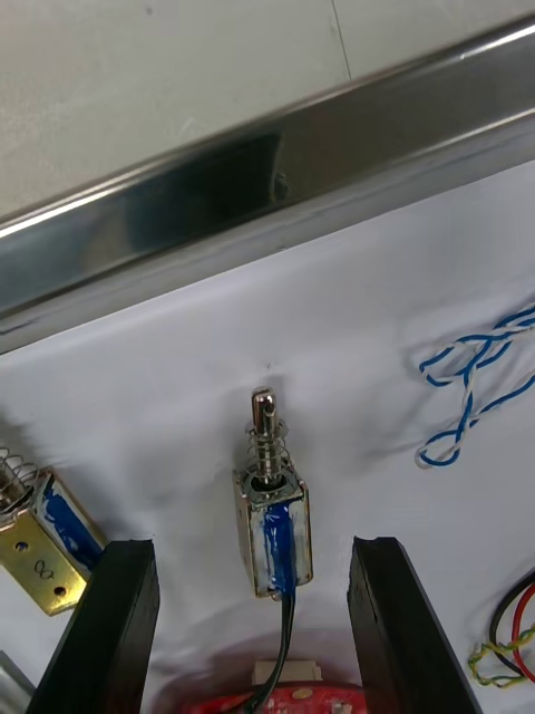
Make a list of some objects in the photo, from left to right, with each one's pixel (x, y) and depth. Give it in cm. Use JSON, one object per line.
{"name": "metal solenoid", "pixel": [271, 498], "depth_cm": 10.1}
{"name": "red circuit board", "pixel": [305, 697], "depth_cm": 12.6}
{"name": "blue and white wire", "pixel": [488, 347], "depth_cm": 10.7}

